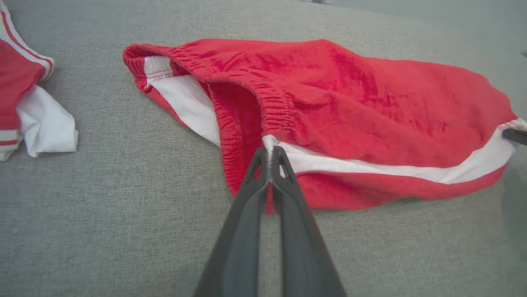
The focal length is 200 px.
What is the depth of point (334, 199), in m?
0.15
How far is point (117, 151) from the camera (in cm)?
15.3
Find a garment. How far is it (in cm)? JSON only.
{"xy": [387, 126], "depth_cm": 16.0}
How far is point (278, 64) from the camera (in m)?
0.17
